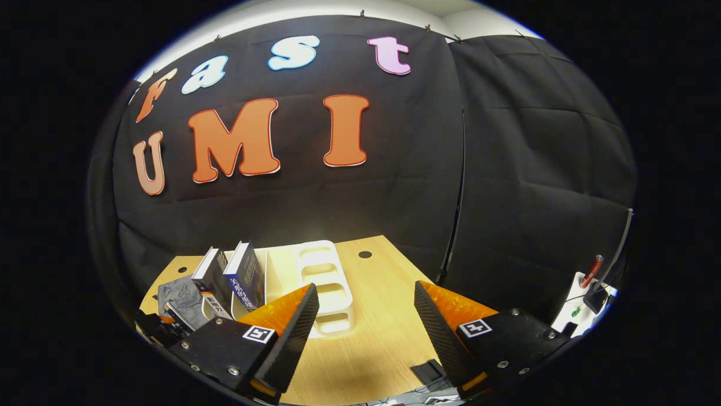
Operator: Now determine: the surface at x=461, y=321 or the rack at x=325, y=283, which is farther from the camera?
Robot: the rack at x=325, y=283
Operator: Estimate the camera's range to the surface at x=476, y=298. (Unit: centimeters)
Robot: approximately 86.5 centimeters
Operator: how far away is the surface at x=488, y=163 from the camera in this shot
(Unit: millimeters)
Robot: approximately 736 millimeters
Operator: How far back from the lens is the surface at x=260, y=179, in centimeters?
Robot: approximately 65.2 centimeters
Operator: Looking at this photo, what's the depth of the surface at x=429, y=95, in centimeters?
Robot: approximately 72.2 centimeters
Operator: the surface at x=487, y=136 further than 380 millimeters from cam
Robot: yep
